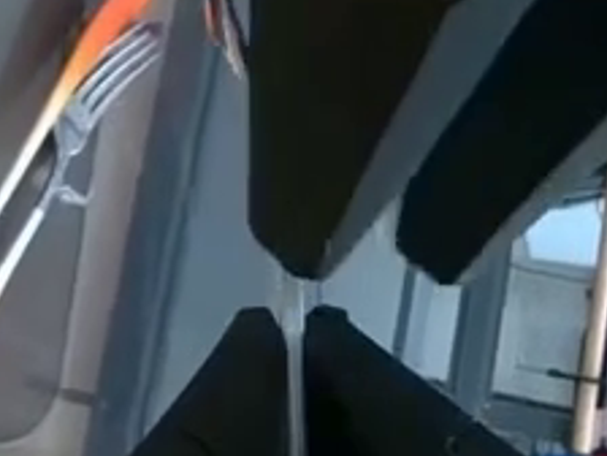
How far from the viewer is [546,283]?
267.2cm

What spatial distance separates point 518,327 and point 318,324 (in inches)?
105.08

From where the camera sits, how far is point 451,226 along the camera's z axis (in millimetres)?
122

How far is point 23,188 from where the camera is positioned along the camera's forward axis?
0.294m

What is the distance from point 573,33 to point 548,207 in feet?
0.075

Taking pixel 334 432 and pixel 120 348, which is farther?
pixel 120 348

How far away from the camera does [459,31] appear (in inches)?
3.19

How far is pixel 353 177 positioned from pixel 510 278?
8.835ft

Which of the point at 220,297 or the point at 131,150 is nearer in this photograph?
the point at 131,150

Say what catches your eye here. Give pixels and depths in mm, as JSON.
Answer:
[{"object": "orange-handled fork", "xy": [66, 107], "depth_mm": 301}]

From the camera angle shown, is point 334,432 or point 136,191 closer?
point 334,432

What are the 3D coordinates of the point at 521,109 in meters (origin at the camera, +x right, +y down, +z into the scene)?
(0.028, -0.015, 0.117)

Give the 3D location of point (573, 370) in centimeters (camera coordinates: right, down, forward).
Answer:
(75.3, 39.9, 258.6)

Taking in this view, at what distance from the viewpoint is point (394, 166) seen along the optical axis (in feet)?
0.300

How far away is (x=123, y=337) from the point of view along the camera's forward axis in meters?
0.361

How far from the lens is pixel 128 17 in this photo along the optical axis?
1.044ft

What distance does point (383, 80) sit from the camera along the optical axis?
0.085m
